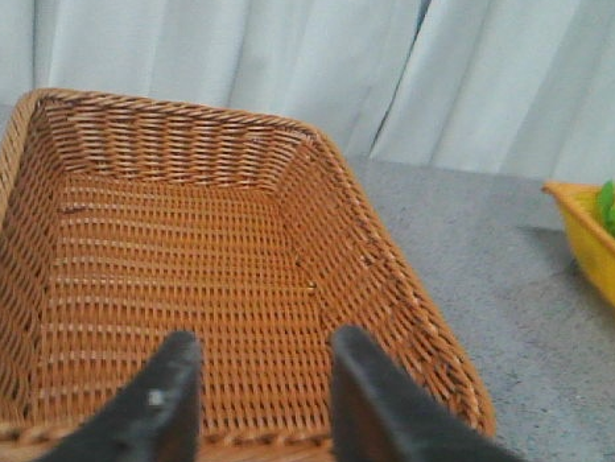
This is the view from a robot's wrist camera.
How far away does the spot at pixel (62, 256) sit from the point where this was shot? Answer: 15.7 inches
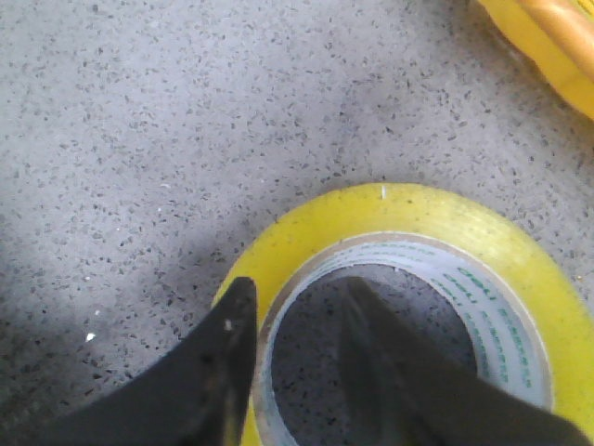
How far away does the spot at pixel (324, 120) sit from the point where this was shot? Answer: 7.2 inches
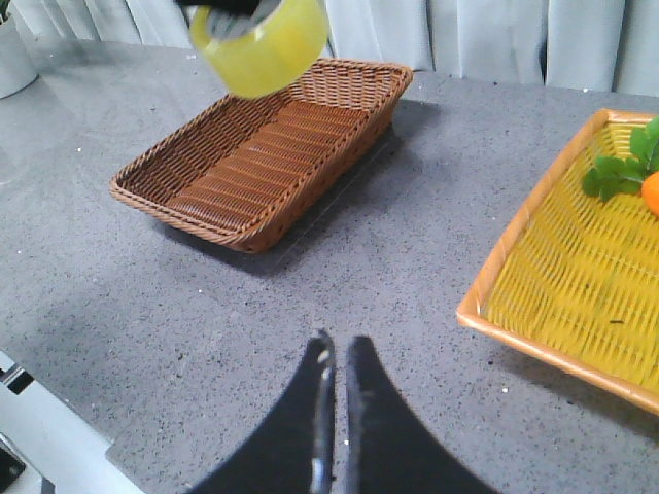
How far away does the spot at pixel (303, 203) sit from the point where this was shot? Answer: 21.3 inches
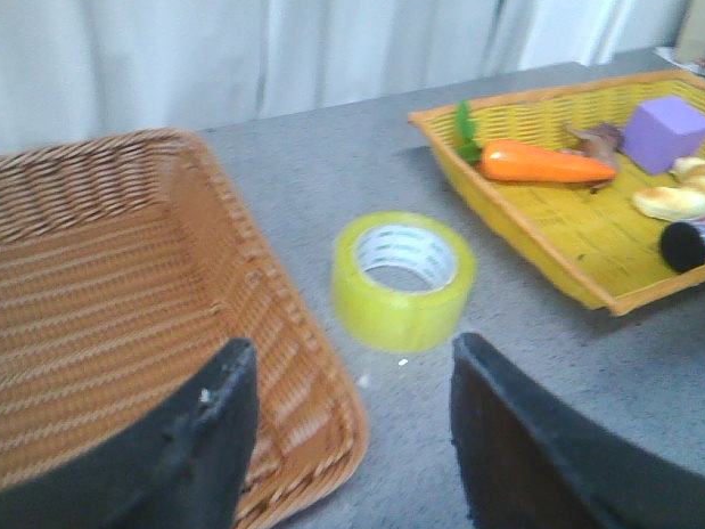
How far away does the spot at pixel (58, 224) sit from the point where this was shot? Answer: 17.9 inches
